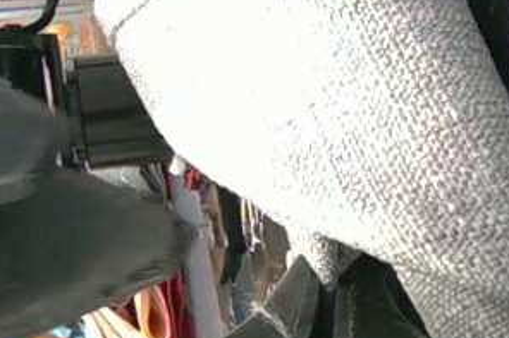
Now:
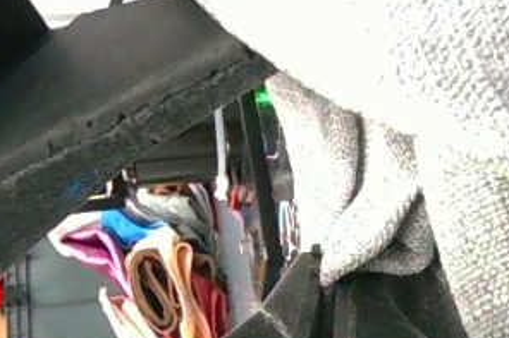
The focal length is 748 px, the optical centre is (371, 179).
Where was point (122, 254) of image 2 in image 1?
hidden
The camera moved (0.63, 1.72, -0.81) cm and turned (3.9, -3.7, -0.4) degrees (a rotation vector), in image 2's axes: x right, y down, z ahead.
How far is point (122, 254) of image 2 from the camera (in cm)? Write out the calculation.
In image 1: hidden, so can't triangulate
Depth ~ 77.5 cm
